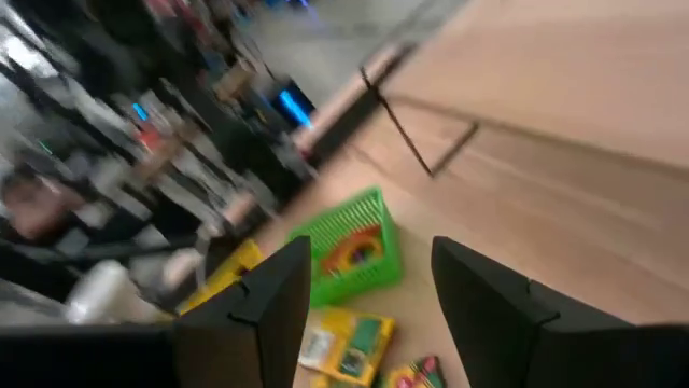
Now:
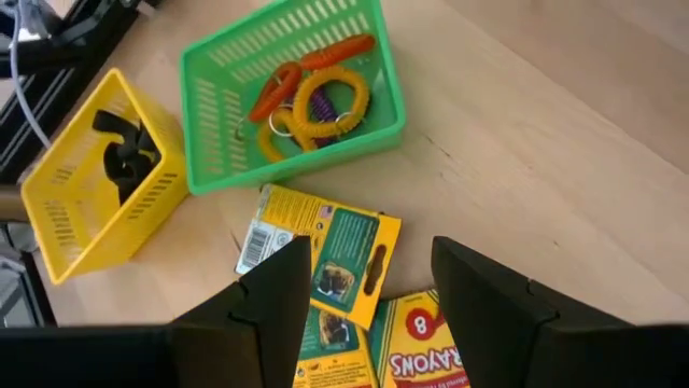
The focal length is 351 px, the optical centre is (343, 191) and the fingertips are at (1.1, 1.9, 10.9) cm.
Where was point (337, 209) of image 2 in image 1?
[360, 318]
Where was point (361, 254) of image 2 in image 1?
[370, 341]
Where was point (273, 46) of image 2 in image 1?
[336, 229]
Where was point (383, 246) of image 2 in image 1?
[382, 334]
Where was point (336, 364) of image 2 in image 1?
out of view
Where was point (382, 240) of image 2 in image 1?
[381, 331]
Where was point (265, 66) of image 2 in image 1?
[331, 240]
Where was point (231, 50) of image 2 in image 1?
[314, 231]
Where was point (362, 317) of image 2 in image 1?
[366, 379]
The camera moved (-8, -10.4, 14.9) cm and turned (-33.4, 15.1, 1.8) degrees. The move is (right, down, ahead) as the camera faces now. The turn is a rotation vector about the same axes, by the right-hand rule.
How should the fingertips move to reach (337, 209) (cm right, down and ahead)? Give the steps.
In image 1: (360, 318)
Lens distortion: small
Without the rotation = (360, 318) rotated by (33.4, -15.1, -1.8) degrees = (265, 107)
Parallax in y = 107 - 209 = -102 px
Pixels from centre = 107 - 191 = -84 px
Depth = (focal length * move down - pixels from centre * move ahead) / parallax = (351 * (-10.4) - (-84) * 14.9) / (-102) = (-3650.4 - (-1251.6)) / (-102) = -2398.8 / (-102) = 23.5 cm
Right of the camera = (x - centre x) * depth / focal length = (337 - 343) * 23.5 / 351 = -0.4 cm
Down from the camera = (y - centre y) * depth / focal length = (209 - 191) * 23.5 / 351 = 1.2 cm
From the fingertips = (right, down, depth) - fingertips = (-0.4, 1.2, 23.5) - (1.1, 1.9, 10.9) = (-1.5, -0.7, 12.6) cm
Between the fingers? no
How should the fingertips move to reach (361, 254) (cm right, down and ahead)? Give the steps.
In image 1: (370, 341)
Lens distortion: small
Without the rotation = (370, 341) rotated by (33.4, -15.1, -1.8) degrees = (277, 127)
Parallax in y = 127 - 254 = -127 px
Pixels from centre = 127 - 191 = -64 px
Depth = (focal length * move down - pixels from centre * move ahead) / parallax = (351 * (-10.4) - (-64) * 14.9) / (-127) = (-3650.4 - (-953.6)) / (-127) = -2696.8 / (-127) = 21.2 cm
Right of the camera = (x - centre x) * depth / focal length = (361 - 343) * 21.2 / 351 = 1.1 cm
Down from the camera = (y - centre y) * depth / focal length = (254 - 191) * 21.2 / 351 = 3.8 cm
From the fingertips = (right, down, depth) - fingertips = (1.1, 3.8, 21.2) - (1.1, 1.9, 10.9) = (0.0, 1.9, 10.3) cm
Between the fingers? no
